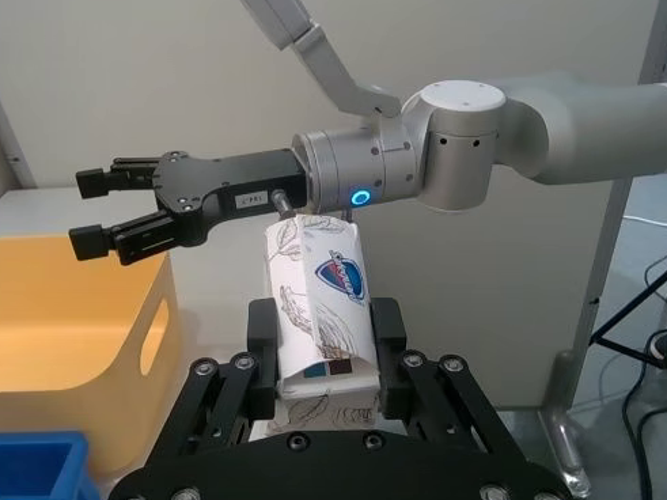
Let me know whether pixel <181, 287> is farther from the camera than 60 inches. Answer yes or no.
no
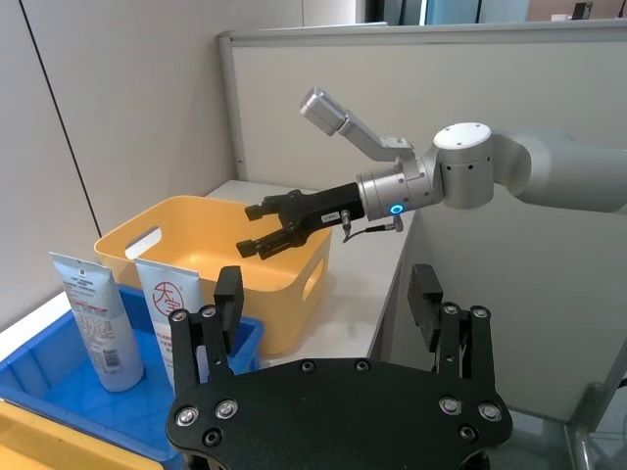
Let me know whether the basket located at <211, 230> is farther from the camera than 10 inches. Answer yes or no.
yes
